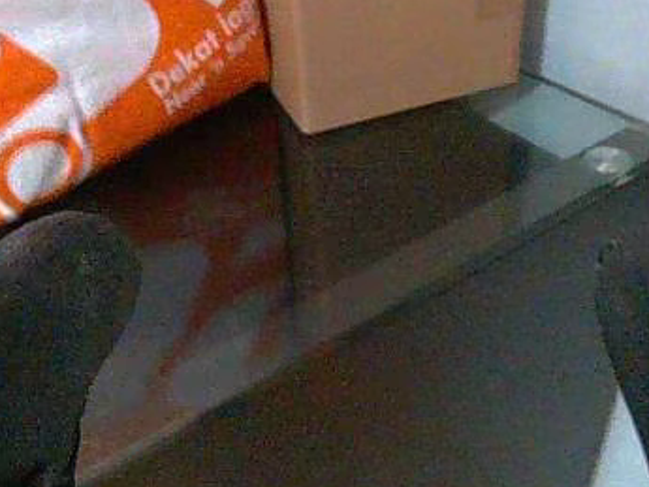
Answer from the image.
From the camera's point of view, is the surface at (x=456, y=252) more than 30 centimeters away? Answer yes or no. -> Yes.
distance from camera to the surface at (x=68, y=326)? -> Its depth is about 8.2 centimeters.
what is distance of the surface at (x=44, y=343) to the camera -> Somewhere near 7.6 centimeters.
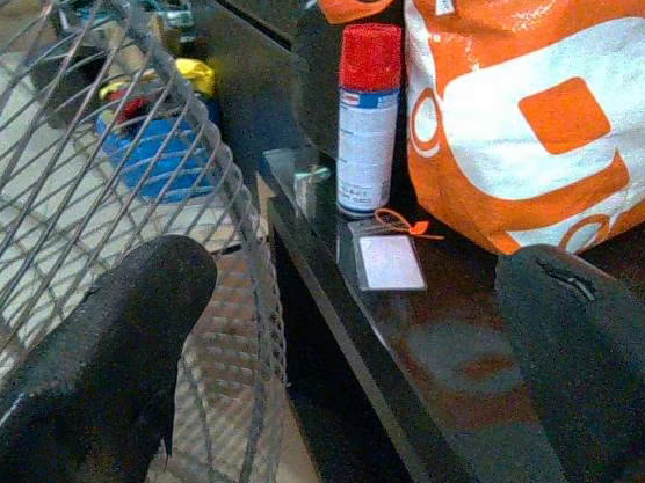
From the camera's point of view, is the surface at (x=560, y=310) more than 20 centimeters away? Answer yes or no. -> No.
distance from camera to the surface at (x=519, y=153)? -> Its depth is about 38.4 centimeters.
what is distance of the surface at (x=164, y=261) to the camera -> Somewhere near 8.6 centimeters.
